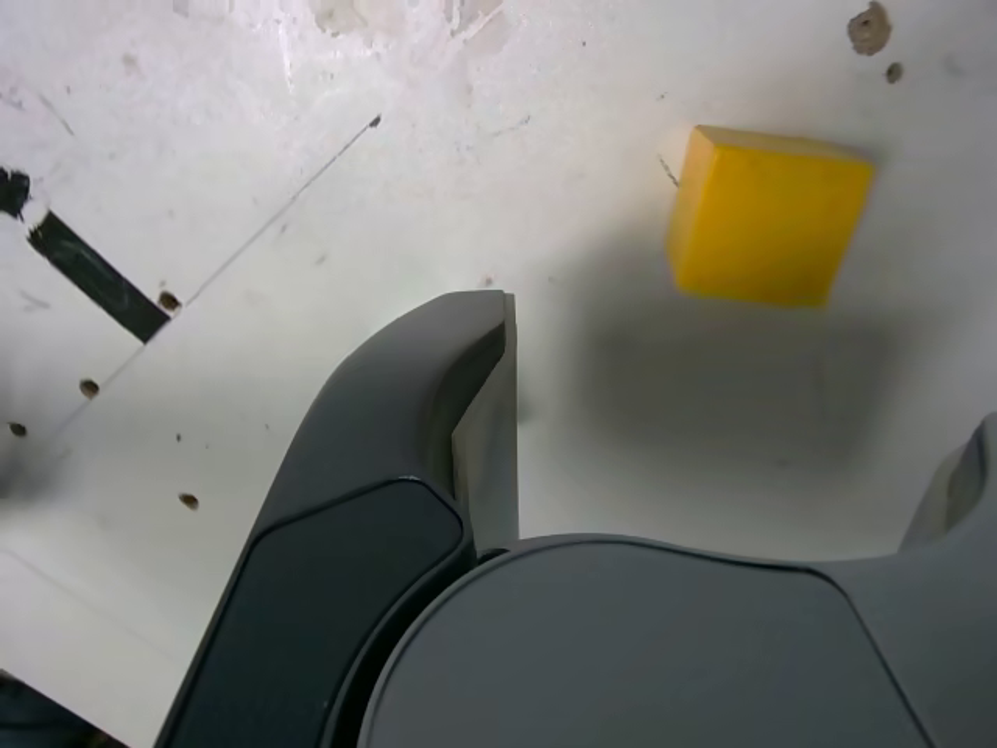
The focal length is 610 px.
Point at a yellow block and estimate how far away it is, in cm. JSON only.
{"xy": [767, 214], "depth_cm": 16.5}
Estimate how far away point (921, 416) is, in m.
0.220
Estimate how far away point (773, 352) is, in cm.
21.6
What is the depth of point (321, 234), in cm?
21.7
